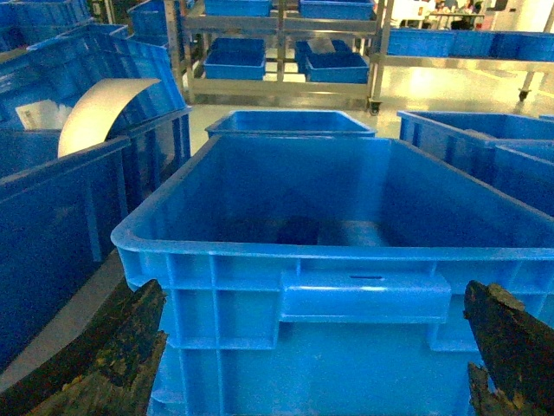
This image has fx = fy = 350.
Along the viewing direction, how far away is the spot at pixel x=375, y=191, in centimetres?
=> About 62.4 cm.
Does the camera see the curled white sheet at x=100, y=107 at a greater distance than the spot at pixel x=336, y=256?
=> Yes.
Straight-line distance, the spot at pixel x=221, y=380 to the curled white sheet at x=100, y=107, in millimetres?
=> About 463 mm.
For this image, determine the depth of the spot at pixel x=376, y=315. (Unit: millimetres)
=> About 208 mm.
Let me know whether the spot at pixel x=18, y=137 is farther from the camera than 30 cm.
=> Yes.
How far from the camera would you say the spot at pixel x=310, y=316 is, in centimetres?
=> About 20.7 cm.
